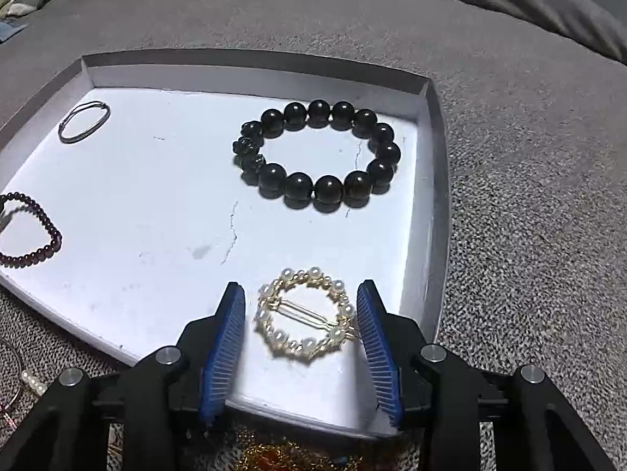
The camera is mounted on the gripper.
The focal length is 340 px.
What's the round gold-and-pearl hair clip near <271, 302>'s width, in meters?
The physical width of the round gold-and-pearl hair clip near <271, 302> comes out to 0.039 m.

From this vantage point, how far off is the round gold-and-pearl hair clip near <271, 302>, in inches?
The round gold-and-pearl hair clip near <271, 302> has a depth from the camera of 5.2 in.

